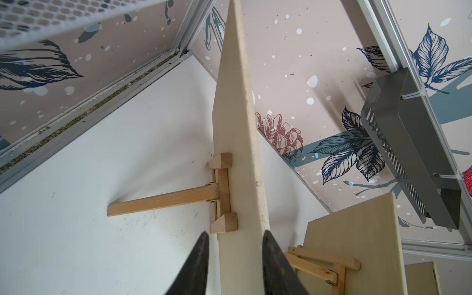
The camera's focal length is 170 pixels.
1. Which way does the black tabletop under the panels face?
The surface is white, not black; it faces up.
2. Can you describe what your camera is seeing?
Pale wooden panels with supports on their backs stand on a white surface, with a leaf-patterned backdrop and a grey boxy object behind them.
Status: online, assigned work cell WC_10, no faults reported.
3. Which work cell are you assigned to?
WC_10
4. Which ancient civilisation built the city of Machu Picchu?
Machu Picchu was built by the Inca, in the 15th century.
5. Tell me how far the end effector's fingertips are from the hinged light-wood strut at (163, 201). I need it in centimeters.
approximately 19 cm
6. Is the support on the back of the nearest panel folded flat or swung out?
It is swung out from the panel.
